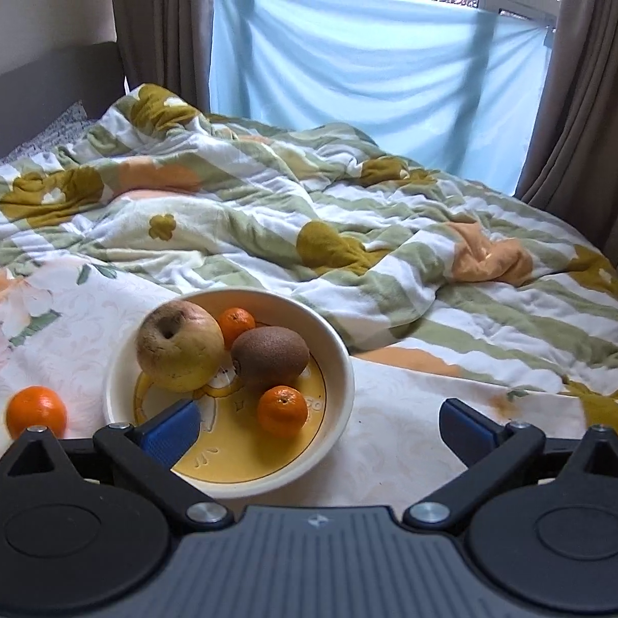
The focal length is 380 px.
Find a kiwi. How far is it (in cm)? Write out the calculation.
Pixel: (270, 356)
Edge pixels: (233, 363), (308, 349)
Span in the image = sqrt((308 - 233)**2 + (363 - 349)**2) = 76 px
True span ~ 6.0 cm
Depth = focal length * true span / span in the image = 380 * 6.0 / 76 = 30.0 cm
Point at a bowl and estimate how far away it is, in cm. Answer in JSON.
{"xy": [337, 370], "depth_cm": 30.0}
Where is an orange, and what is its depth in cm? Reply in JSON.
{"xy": [35, 405], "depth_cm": 22.7}
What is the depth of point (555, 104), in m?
0.877
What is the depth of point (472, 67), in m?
1.030
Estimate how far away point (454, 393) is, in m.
0.328
